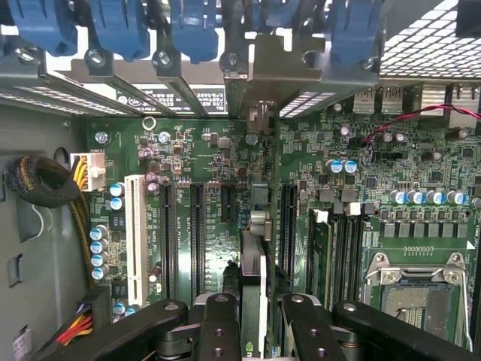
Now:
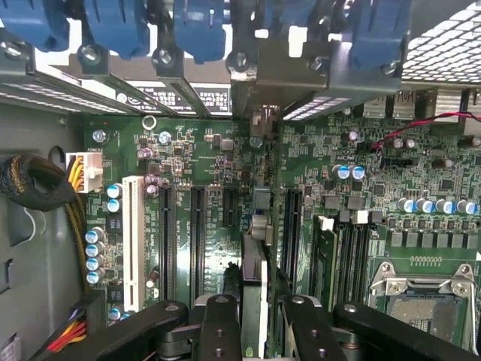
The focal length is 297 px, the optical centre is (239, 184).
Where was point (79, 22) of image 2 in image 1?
[85, 28]
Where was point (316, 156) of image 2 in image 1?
[310, 151]
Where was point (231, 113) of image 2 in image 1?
[227, 112]
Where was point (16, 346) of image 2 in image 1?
[27, 337]
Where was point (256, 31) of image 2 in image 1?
[246, 33]
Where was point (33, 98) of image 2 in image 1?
[41, 100]
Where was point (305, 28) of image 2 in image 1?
[290, 30]
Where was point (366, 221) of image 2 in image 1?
[359, 213]
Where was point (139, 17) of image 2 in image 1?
[140, 23]
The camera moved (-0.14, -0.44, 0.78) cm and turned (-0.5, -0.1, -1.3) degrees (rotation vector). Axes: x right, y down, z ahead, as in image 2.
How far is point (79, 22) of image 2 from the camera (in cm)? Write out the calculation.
In image 1: (85, 28)
Lens distortion: small
With the camera's turn undone = (85, 28) rotated by (0.5, 0.1, 1.3) degrees = (89, 21)
Shift in x = 89 - 79 = 10 px
Pixels from centre = 89 - 239 = -150 px
Depth = (focal length · move right - pixels from centre · move ahead) / shift = (297 · (-0.14) - (-150) · 0.78) / 10 = (-41.58 - (-117)) / 10 = 75.42 / 10 = 7.5 cm
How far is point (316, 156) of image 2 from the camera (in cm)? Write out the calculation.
In image 1: (310, 151)
Lens distortion: small
With the camera's turn undone = (310, 151) rotated by (0.5, 0.1, 1.3) degrees = (311, 150)
Shift in y = 150 - 156 = -6 px, too small to triangulate
Estimated depth ≈ 19.2 cm
